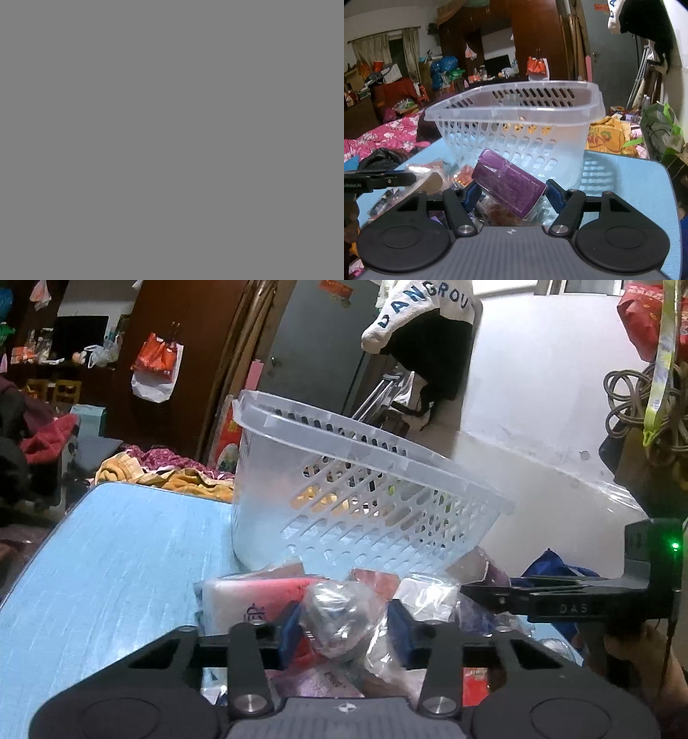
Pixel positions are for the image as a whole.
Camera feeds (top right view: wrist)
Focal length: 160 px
What depth does the camera see the spot at (620, 147) at? No need to be exact.
The spot at (620, 147) appears at a camera distance of 0.6 m.
The purple box seen at (509, 185) or the brown wardrobe seen at (526, 38), which one's closer?
Comparing the brown wardrobe seen at (526, 38) with the purple box seen at (509, 185), the nearer to the camera is the purple box.
which of the spot at (531, 206) and the spot at (581, 122) does the camera see from farther away
As for the spot at (531, 206) and the spot at (581, 122), the farther away is the spot at (581, 122).
What is the distance between the camera and the spot at (473, 9)? No need to be exact.
In this image, the depth of the spot at (473, 9) is roughly 2.0 m.
Need depth of the spot at (486, 79) from the camera. No need to be exact.
Along the camera's viewing axis, the spot at (486, 79) is 2.7 m out.
Measured from the camera, is the spot at (609, 56) farther than the spot at (397, 67)? (yes/no)
no
